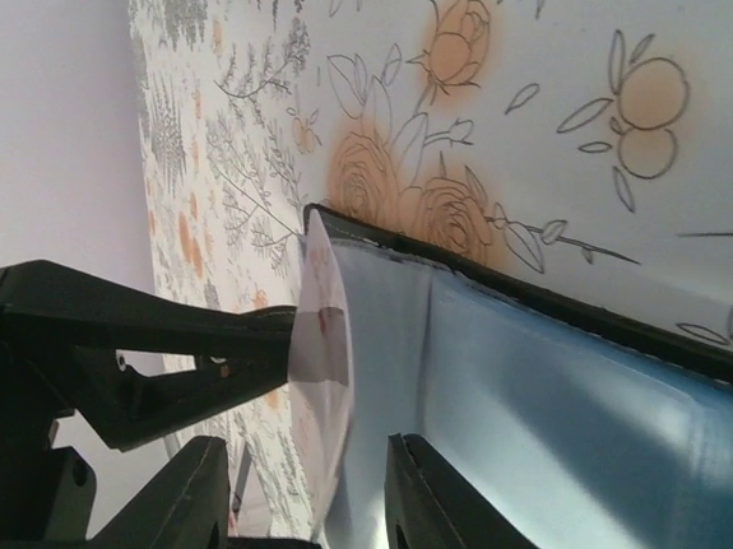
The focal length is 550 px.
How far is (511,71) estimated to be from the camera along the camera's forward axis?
0.102 m

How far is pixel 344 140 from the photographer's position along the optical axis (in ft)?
0.527

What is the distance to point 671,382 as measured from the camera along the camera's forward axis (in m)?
0.076

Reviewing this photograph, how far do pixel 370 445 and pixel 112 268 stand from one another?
595 mm

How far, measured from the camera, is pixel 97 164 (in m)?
0.585

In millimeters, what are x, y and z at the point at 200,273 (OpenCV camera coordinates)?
(-118, -1, 379)

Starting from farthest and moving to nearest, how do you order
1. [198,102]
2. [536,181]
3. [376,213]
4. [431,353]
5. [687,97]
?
[198,102] > [376,213] > [431,353] > [536,181] > [687,97]

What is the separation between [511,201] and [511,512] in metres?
0.058

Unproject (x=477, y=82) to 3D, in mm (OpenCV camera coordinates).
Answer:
(21, -38, 110)

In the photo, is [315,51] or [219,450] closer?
[219,450]

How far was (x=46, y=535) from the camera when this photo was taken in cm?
13.2

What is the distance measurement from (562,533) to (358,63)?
118mm

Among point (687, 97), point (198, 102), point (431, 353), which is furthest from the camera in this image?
point (198, 102)

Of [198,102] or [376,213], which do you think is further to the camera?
[198,102]

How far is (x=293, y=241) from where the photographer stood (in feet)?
0.685

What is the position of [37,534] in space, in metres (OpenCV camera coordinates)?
(-0.084, 0.067, 0.132)

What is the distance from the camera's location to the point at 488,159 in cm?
11.0

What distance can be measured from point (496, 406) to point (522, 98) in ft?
0.187

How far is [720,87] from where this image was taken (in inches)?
2.87

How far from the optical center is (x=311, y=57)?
6.73 inches

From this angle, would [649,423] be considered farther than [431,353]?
No

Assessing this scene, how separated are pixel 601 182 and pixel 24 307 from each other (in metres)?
0.129

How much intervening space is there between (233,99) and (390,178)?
0.455 feet
